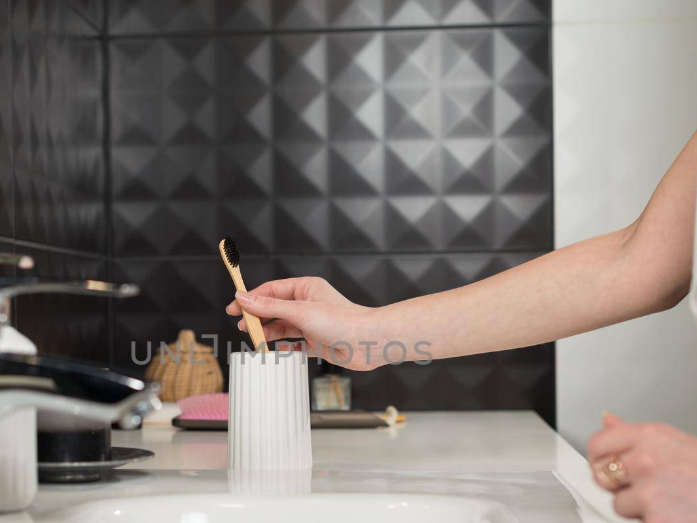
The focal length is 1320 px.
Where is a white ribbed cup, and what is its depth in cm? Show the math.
Location: (269, 412)
Endpoints: (266, 353), (271, 469)
Apparent span = sqrt((271 - 266)**2 + (469 - 353)**2) = 116 px
Actual span ~ 10.3 cm
Depth = focal length * actual span / apparent span = 1320 * 10.3 / 116 = 117.2 cm
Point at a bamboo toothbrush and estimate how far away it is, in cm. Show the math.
Location: (240, 286)
Endpoints: (225, 239), (262, 351)
Apparent span = sqrt((262 - 225)**2 + (351 - 239)**2) = 118 px
Actual span ~ 11.0 cm
Depth = focal length * actual span / apparent span = 1320 * 11.0 / 118 = 123.1 cm
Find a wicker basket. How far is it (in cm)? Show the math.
Location: (185, 368)
Endpoints: (146, 370), (220, 370)
Apparent span = 220 - 146 = 74 px
Actual span ~ 9.8 cm
Depth = focal length * actual span / apparent span = 1320 * 9.8 / 74 = 174.8 cm
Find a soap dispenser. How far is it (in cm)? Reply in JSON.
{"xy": [17, 428], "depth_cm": 97.4}
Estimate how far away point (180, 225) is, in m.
1.82
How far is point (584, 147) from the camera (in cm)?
176.9
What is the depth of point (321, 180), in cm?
180.2
